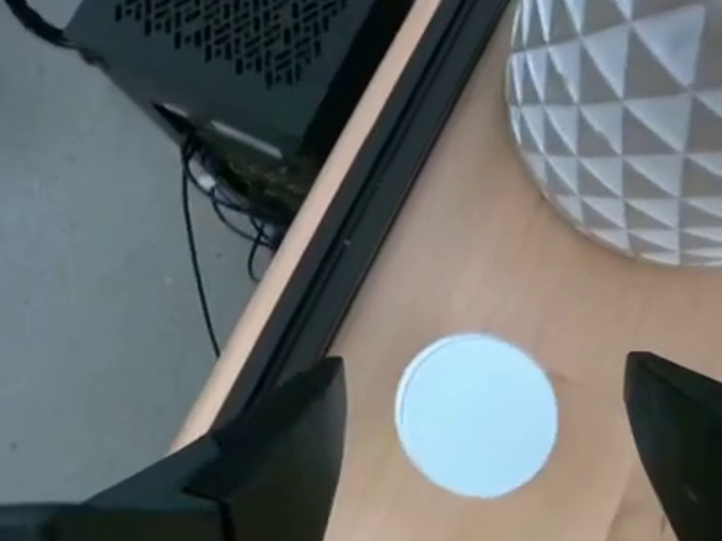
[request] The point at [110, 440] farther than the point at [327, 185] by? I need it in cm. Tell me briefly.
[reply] Roughly 82.7 cm farther from the camera.
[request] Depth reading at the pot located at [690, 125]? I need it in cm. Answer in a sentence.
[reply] I'd say 11.0 cm.
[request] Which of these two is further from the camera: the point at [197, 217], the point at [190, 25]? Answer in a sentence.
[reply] The point at [197, 217] is the farther one.
